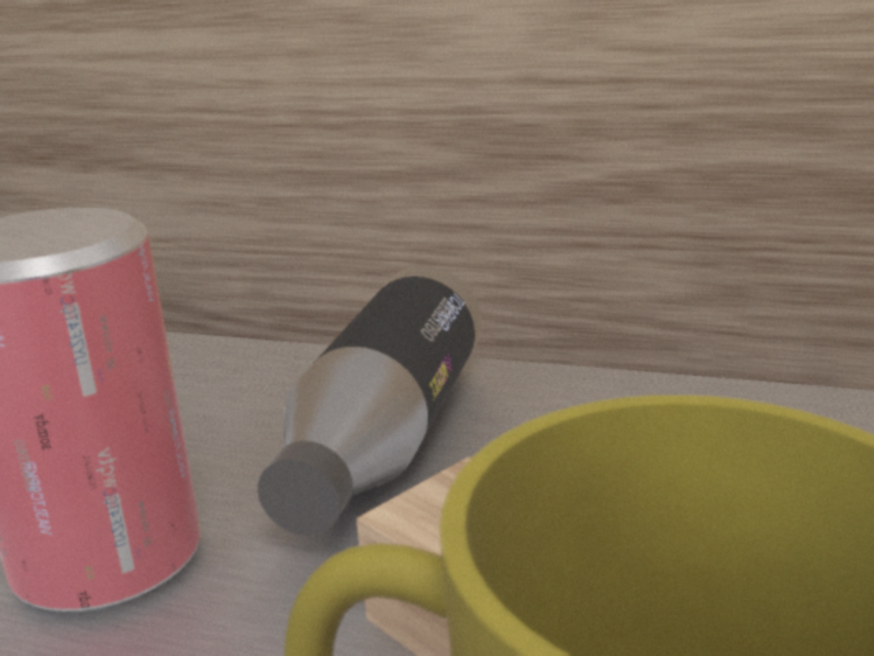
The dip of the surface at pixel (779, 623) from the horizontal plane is 87 deg.
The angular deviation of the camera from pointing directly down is 67 deg.
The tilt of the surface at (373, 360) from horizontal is 19 deg.
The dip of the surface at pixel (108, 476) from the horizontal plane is 90 deg.
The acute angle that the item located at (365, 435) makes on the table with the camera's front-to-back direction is 16 deg.
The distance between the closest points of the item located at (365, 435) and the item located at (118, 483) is 0.025 m.
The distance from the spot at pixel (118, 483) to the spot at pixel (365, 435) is 0.085 m.
